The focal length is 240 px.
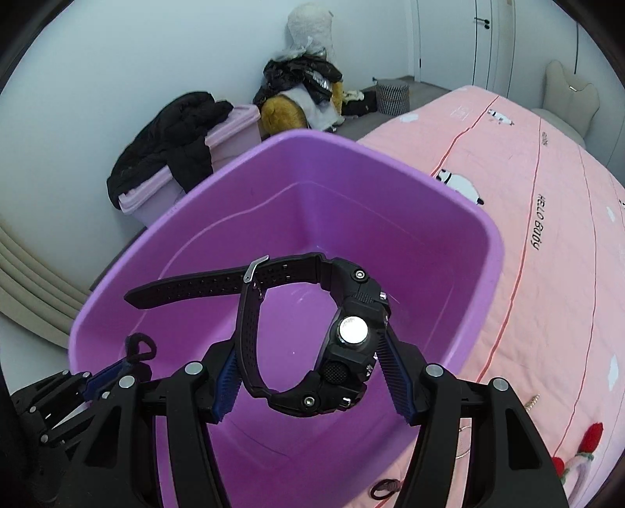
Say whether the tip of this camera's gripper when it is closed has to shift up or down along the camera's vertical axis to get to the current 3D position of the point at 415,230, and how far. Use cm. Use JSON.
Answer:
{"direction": "up", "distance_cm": 7.2}

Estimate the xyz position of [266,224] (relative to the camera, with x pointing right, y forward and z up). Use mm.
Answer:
(-59, 295, 53)

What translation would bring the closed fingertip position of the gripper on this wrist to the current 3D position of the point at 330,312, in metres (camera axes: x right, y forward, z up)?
(0.022, 0.195, -0.025)

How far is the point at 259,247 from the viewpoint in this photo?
12.16 inches

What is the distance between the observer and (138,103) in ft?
2.503

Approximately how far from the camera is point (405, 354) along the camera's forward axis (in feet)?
0.276

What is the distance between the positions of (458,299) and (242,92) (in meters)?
1.561

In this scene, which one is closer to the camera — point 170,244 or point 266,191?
point 170,244

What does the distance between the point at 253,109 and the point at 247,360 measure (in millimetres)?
1060

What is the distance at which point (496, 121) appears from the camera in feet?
1.802

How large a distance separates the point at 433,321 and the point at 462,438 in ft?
0.651

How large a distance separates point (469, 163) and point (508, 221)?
17.7 cm

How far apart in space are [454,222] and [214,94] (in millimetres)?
1462

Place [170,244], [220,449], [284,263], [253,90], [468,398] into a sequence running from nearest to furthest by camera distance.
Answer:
[468,398], [284,263], [170,244], [220,449], [253,90]

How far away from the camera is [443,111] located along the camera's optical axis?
0.594 m

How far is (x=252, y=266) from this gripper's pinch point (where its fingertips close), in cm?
5.2

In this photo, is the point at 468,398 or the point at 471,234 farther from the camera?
the point at 471,234

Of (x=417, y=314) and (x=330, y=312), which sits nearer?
(x=417, y=314)

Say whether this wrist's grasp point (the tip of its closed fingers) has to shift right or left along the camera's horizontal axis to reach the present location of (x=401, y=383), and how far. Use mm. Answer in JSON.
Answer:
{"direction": "right", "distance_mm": 30}

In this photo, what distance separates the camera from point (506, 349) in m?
0.252

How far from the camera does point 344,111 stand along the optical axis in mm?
1483

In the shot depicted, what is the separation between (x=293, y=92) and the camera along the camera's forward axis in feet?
3.593

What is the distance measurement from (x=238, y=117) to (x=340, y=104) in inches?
34.21

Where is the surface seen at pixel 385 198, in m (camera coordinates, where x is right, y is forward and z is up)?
(0.071, 0.223, 0.067)

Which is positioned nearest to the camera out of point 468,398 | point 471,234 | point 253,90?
point 468,398

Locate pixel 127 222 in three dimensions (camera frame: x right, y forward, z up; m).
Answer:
(-1.130, 1.110, 0.267)

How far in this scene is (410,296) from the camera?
11.22 inches
